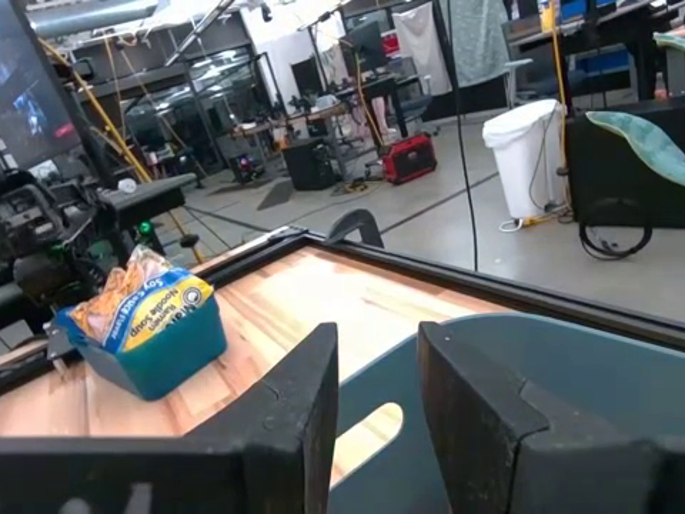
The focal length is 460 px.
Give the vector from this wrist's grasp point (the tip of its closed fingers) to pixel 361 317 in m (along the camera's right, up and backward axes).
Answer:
(0.011, -0.049, -0.410)

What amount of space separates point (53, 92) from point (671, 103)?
2.331 m

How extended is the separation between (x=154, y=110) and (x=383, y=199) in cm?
290.5

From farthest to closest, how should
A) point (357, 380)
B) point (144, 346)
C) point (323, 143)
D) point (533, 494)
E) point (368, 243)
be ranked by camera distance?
point (323, 143) → point (368, 243) → point (144, 346) → point (357, 380) → point (533, 494)

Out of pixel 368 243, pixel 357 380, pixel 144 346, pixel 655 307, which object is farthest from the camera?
pixel 655 307

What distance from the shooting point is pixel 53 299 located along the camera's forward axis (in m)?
0.649

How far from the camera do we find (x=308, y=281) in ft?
2.193

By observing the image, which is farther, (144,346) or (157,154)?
(157,154)

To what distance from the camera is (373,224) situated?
2.517ft

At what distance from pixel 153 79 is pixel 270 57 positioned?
1.325 meters

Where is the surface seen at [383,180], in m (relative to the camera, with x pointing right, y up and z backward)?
(0.404, 0.763, -4.626)

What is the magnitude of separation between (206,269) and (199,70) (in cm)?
510.2

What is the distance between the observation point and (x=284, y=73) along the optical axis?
543.3cm

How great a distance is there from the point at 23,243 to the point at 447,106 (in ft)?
17.003

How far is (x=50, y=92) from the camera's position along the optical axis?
101.7 centimetres

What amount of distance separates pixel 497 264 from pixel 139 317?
2.094 meters

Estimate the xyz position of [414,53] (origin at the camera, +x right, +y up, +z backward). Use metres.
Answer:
(0.758, 2.145, -4.865)

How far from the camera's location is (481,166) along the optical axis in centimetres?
399.6

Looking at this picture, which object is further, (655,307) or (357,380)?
(655,307)

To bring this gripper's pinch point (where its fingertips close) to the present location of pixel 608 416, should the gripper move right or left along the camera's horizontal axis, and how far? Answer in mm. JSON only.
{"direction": "right", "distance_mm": 104}

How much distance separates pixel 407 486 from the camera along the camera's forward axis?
231 millimetres

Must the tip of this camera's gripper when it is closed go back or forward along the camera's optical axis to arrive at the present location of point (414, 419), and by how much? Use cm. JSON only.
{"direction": "forward", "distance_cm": 12.3}

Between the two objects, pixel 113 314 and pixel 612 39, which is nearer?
pixel 113 314

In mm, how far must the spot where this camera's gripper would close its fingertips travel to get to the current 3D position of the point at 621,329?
335

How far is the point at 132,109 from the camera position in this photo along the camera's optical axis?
509.3 centimetres

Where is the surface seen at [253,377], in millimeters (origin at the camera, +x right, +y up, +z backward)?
(-92, -123, -471)

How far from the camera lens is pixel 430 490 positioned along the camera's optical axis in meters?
0.237
